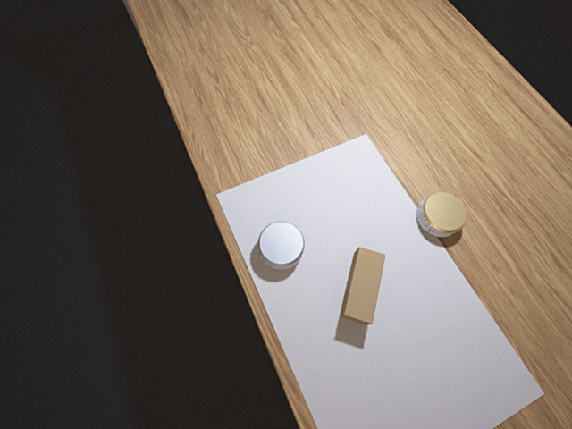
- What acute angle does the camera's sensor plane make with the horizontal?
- 22°
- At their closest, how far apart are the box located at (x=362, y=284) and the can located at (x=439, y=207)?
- 11.2 centimetres
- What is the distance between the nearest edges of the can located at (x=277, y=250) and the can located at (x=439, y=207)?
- 23.3 centimetres
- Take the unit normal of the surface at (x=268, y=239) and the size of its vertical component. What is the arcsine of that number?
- 90°
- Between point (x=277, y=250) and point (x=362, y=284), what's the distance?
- 15.6 centimetres
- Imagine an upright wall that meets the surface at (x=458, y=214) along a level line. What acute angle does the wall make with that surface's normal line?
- 0°
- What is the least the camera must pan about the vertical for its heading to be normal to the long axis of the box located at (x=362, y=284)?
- 73°
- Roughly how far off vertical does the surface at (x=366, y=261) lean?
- 90°
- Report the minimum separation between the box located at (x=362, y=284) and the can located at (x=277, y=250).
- 9.2 centimetres
